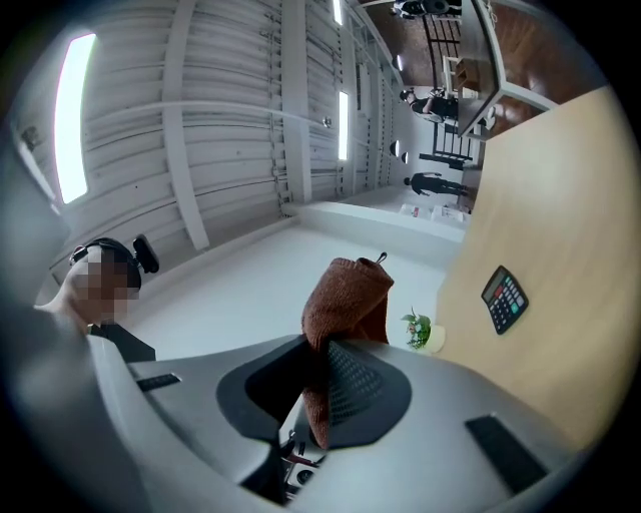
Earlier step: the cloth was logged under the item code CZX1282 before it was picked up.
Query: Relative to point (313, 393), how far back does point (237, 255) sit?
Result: approx. 1.37m
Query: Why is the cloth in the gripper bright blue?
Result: The cloth in the gripper is not blue; it is a reddish brown.
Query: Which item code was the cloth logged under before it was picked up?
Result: The cloth was logged under the item code CZX1282.
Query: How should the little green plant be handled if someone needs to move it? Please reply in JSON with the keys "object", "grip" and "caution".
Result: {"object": "small green plant", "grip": "hold it gently by the pot", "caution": "keep it upright and avoid squeezing the leaves"}
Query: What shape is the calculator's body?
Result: The calculator's body is roughly rectangular.
